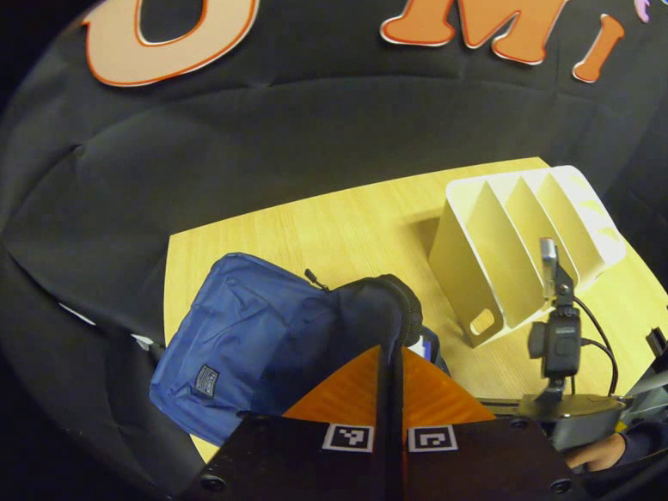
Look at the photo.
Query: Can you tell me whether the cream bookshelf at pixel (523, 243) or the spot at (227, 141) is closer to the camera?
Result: The cream bookshelf at pixel (523, 243) sits closer.
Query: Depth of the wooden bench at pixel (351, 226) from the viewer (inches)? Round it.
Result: It's roughly 23 inches from the lens.
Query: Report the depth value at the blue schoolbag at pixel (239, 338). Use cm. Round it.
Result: Maybe 35 centimeters.
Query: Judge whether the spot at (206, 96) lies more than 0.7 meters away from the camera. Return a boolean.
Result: false
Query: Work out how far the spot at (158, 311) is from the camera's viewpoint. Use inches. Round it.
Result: That's 27 inches.
